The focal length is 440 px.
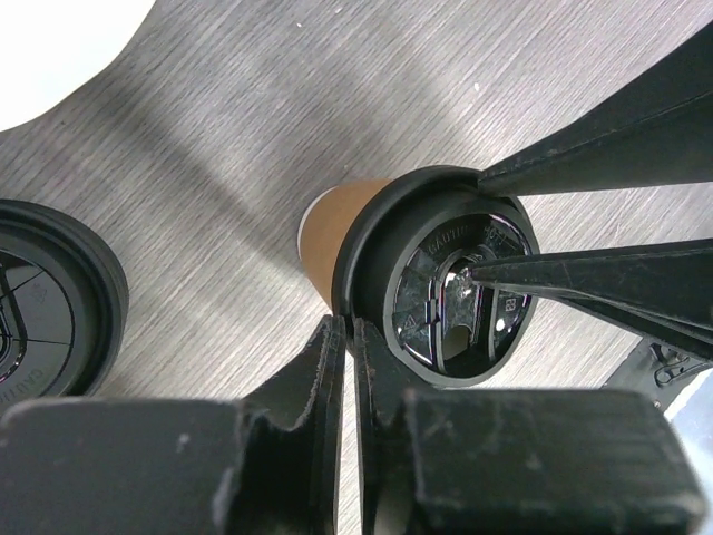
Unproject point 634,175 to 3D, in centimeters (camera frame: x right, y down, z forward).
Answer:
(8.5, -2.9, 13.3)

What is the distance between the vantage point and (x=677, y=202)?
0.360m

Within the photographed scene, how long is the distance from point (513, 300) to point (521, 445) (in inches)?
5.54

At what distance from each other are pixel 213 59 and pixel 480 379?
0.178 metres

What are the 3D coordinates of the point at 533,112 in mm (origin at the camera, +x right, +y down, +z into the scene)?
(111, -100, 275)

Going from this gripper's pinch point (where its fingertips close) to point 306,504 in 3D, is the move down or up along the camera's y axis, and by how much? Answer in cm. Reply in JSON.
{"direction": "down", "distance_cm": 1.7}

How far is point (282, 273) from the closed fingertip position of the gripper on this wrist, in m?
0.098

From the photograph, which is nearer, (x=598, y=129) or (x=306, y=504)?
(x=306, y=504)

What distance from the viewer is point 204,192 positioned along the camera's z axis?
8.29 inches

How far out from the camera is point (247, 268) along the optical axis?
0.230 m

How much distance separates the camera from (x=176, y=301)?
8.66 inches

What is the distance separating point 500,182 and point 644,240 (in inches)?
11.08

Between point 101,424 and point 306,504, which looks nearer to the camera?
point 101,424

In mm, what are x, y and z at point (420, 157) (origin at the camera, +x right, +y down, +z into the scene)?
(36, -65, 252)

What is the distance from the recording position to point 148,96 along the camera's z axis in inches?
7.47

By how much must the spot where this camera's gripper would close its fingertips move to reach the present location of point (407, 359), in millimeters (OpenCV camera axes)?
(21, 13, 2)

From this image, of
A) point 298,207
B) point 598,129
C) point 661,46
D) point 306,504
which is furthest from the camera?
point 661,46

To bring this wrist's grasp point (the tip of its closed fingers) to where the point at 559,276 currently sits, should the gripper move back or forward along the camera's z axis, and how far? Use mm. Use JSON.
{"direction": "back", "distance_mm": 29}

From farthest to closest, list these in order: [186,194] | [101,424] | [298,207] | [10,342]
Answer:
[298,207]
[186,194]
[10,342]
[101,424]

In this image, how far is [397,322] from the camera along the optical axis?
0.486 feet

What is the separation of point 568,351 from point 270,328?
251 mm

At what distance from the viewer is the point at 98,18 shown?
142mm

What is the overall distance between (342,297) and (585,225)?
9.85 inches

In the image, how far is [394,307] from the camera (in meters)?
0.145

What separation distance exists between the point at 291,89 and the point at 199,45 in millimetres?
44

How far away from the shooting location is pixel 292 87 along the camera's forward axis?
213 mm

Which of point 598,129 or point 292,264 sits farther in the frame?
point 292,264
